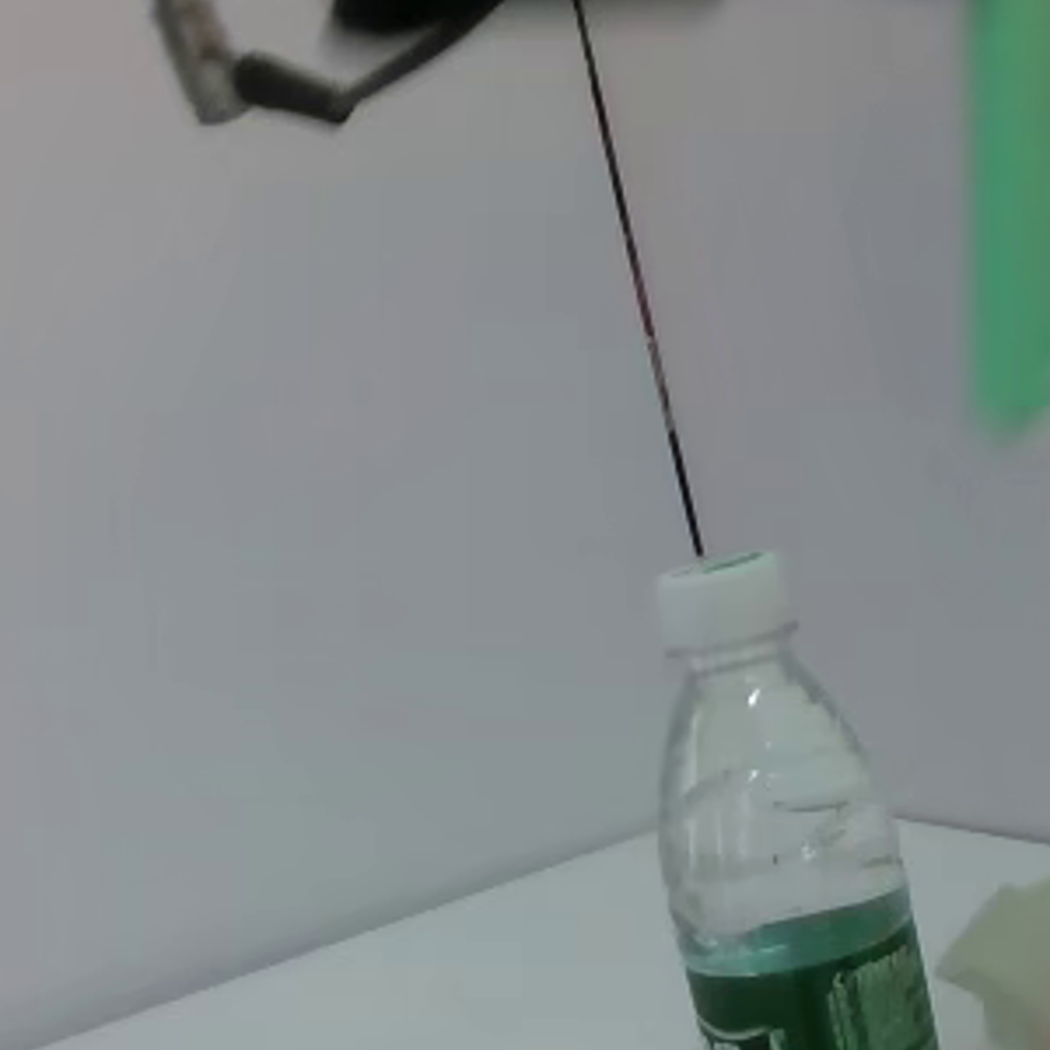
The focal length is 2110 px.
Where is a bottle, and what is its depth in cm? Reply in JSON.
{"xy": [778, 841], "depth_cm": 50.5}
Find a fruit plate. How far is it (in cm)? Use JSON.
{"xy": [1034, 957], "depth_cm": 59.2}
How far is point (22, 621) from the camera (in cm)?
87.9
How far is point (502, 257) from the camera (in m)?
0.951
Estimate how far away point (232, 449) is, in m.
0.909
